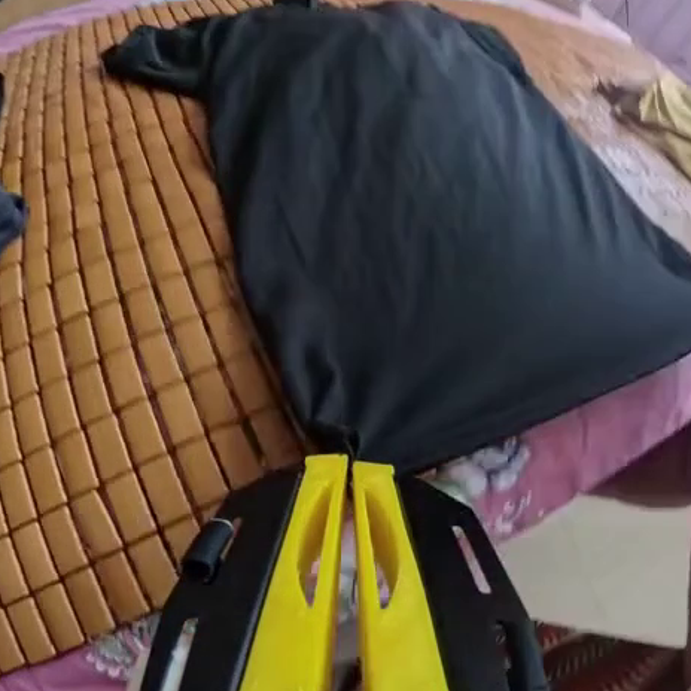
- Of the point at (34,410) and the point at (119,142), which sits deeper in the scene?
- The point at (119,142)
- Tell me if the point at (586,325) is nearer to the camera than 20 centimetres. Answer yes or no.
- No
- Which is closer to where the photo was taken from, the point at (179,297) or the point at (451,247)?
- The point at (179,297)
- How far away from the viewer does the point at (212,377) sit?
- 24.9 centimetres
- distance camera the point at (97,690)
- 16.7 centimetres
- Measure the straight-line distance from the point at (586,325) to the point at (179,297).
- 30.2 centimetres
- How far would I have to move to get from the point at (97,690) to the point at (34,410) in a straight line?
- 18.0 centimetres
